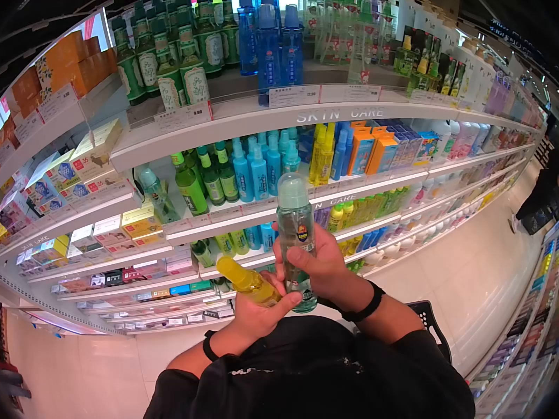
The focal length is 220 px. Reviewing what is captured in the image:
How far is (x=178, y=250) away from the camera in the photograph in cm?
69.5

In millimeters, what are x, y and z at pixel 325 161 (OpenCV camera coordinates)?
(114, -117, 511)

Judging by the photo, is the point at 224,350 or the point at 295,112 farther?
the point at 295,112

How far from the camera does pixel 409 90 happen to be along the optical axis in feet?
1.322

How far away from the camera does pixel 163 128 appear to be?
0.983 ft

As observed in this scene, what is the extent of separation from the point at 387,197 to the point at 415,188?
17.3 centimetres

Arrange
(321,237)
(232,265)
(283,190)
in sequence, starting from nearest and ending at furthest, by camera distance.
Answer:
(232,265) < (283,190) < (321,237)

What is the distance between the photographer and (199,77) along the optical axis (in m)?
0.265

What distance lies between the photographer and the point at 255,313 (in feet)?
0.871

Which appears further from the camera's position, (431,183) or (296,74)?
(431,183)

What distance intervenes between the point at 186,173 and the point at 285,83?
0.891ft

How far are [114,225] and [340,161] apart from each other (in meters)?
0.630

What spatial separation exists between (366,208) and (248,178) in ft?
1.601

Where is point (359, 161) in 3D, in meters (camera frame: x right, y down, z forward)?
(0.233, -0.140, 0.586)

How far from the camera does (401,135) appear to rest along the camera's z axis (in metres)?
0.541

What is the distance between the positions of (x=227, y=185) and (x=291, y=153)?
0.583 feet

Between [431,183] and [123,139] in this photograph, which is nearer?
[123,139]

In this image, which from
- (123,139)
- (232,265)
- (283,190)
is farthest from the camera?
(123,139)

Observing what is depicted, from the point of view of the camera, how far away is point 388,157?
55.8 cm

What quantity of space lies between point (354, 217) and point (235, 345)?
63.6 centimetres

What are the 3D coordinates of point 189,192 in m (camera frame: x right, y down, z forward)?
(-0.204, -0.039, 0.458)

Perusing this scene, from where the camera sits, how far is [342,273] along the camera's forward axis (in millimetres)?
251

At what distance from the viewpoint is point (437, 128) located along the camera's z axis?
1.865 feet
